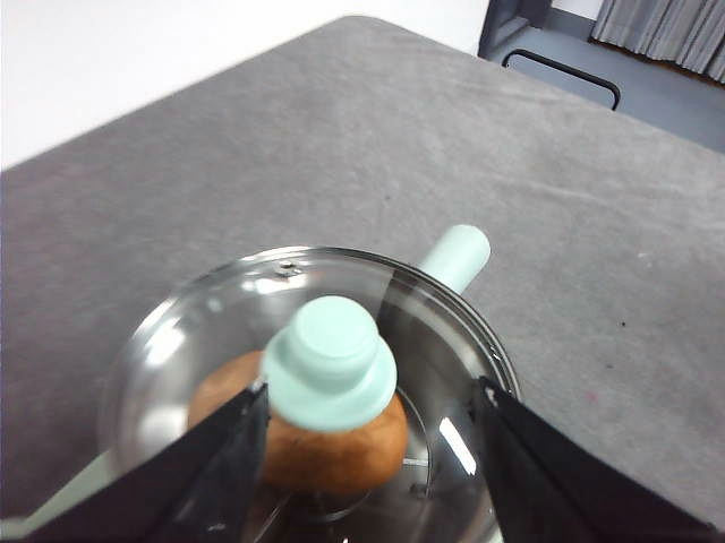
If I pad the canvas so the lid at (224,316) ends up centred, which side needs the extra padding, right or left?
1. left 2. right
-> 1
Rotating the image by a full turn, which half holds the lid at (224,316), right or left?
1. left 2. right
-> 1
